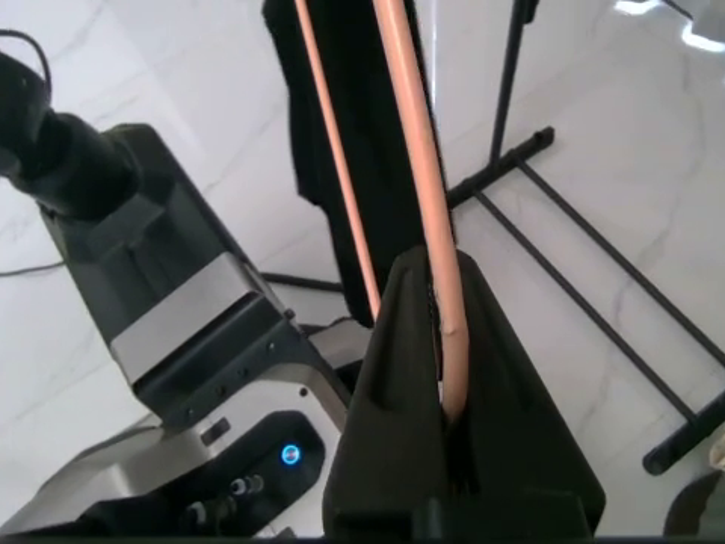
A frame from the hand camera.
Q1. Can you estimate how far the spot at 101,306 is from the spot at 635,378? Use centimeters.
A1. 98.7 centimeters

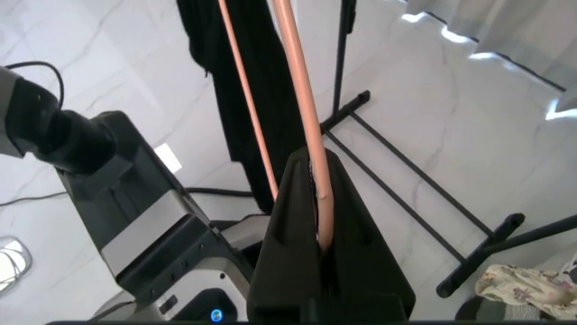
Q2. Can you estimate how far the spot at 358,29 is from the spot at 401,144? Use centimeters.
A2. 66.4 centimeters

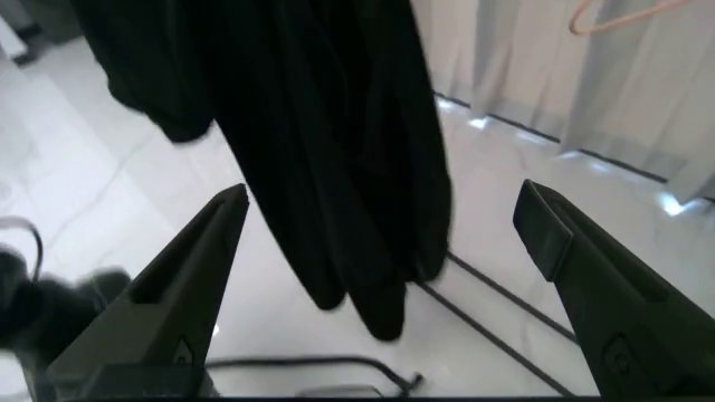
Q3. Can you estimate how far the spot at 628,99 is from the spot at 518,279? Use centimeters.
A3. 66.7 centimeters

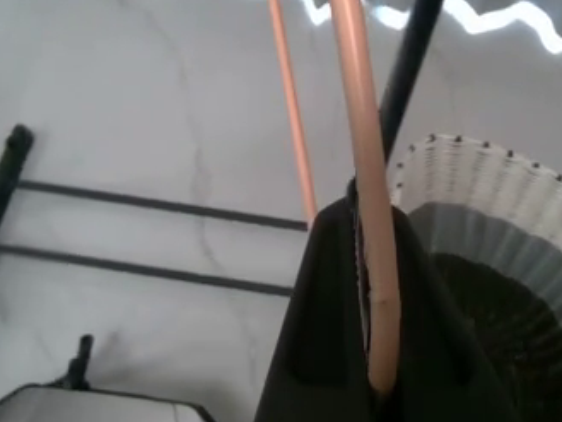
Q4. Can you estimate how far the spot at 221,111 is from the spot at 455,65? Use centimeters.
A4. 57.2 centimeters

